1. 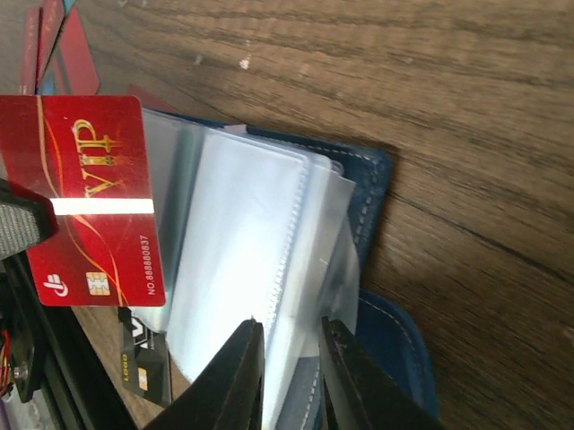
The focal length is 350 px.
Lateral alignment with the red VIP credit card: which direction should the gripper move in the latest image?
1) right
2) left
2
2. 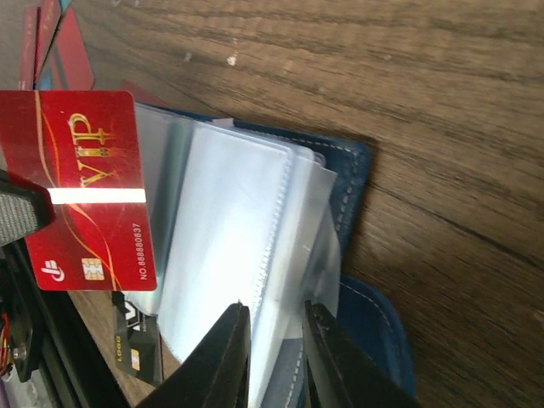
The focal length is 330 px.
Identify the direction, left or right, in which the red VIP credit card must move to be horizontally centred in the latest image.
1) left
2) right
2
